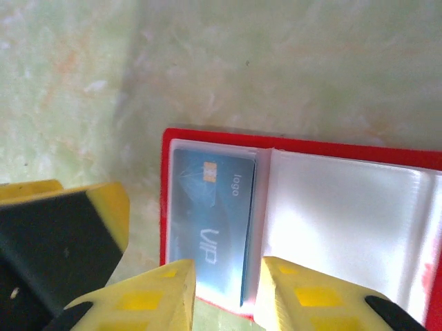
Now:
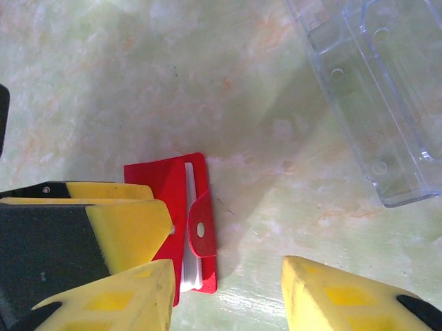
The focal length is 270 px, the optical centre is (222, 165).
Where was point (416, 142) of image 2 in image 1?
out of view
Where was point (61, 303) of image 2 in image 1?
on the gripper
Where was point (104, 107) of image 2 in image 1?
[216, 21]
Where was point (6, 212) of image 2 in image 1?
on the gripper
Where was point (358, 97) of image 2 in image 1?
out of view
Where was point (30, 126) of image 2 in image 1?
[68, 30]
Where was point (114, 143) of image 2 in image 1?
[229, 89]
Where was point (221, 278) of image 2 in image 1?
out of view
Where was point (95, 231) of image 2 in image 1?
moved
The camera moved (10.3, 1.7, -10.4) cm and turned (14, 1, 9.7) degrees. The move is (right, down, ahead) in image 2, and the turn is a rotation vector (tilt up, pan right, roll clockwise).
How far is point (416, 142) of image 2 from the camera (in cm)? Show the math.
In image 1: out of view, so can't triangulate
Depth by eye ≈ 14.5 cm
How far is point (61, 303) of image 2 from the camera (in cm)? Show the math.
In image 1: it moves with the camera, so can't triangulate
Depth by eye ≈ 6.4 cm
